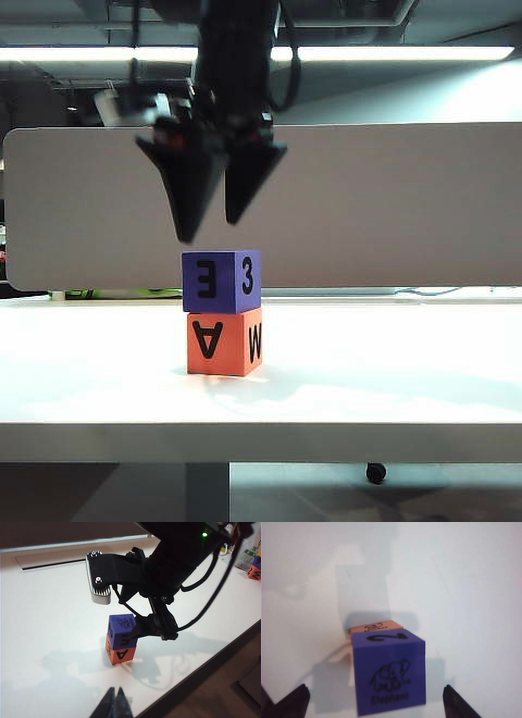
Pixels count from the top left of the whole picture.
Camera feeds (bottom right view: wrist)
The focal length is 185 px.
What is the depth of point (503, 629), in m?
0.26
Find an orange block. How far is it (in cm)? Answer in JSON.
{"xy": [376, 627], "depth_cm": 18.8}
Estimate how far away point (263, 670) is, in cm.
19.9
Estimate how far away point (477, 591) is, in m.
0.24
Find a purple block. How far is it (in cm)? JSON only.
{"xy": [389, 671], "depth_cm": 12.4}
